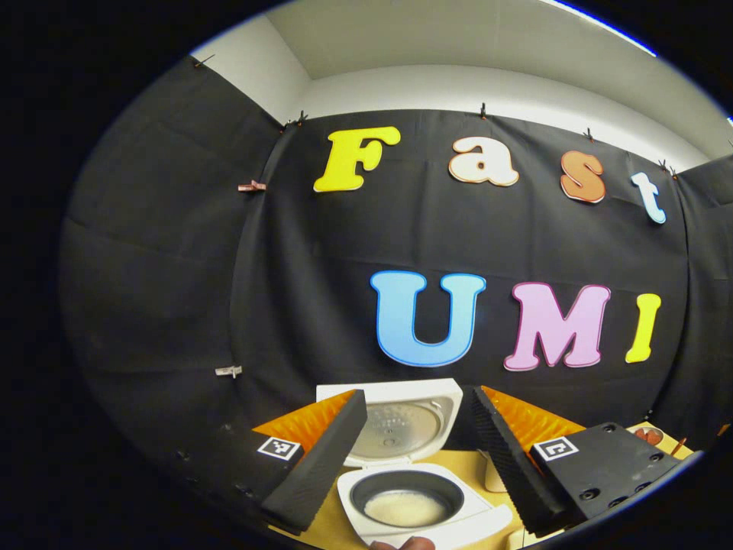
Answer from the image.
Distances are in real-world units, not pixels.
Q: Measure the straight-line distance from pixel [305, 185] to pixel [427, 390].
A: 819 mm
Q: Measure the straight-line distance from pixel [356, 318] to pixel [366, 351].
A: 118 mm
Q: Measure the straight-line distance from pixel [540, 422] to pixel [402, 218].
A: 692 mm
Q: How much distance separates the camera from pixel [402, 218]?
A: 707 mm
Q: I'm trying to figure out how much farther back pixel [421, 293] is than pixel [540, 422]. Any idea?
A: 597 mm
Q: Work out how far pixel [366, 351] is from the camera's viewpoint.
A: 698 mm
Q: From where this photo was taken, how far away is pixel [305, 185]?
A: 822 mm
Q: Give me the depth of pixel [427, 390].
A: 332 mm
